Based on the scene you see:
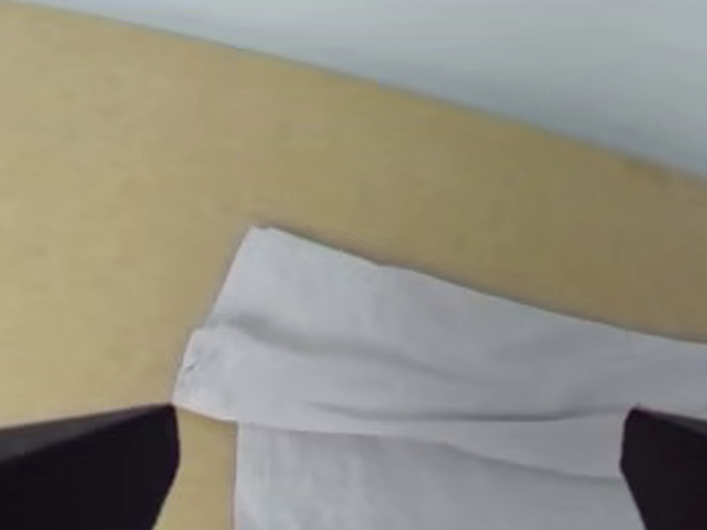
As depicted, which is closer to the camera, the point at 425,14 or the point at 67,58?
the point at 67,58

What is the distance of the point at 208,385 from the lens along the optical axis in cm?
36.4

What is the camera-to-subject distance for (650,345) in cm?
46.0

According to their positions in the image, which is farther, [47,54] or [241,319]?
[47,54]

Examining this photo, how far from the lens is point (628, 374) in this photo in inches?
17.33

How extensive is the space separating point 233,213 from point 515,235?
18.5 centimetres

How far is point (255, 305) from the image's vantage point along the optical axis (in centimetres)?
39.7

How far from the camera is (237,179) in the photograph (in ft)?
1.458

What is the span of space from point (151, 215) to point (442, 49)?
0.248 metres

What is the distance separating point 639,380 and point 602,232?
12.6 centimetres

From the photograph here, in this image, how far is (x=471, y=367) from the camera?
0.417 meters

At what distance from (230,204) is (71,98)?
0.404 ft

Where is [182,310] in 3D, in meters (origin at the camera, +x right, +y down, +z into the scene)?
(-0.087, 0.023, 0.384)

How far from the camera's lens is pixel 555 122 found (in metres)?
0.591

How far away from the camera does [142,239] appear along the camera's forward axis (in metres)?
0.399

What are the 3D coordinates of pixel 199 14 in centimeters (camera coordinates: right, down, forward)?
(-10.7, -17.2, 50.1)

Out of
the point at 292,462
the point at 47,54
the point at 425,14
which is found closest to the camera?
the point at 292,462

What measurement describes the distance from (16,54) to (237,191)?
176 mm

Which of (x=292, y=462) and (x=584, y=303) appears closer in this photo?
(x=292, y=462)

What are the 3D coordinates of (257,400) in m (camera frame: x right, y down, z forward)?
(-0.047, 0.066, 0.367)

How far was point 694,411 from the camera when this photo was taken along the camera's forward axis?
1.436 feet

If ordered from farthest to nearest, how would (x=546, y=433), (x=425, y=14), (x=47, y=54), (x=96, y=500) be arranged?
(x=425, y=14) > (x=47, y=54) > (x=546, y=433) > (x=96, y=500)

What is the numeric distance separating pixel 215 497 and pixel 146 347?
0.082 m
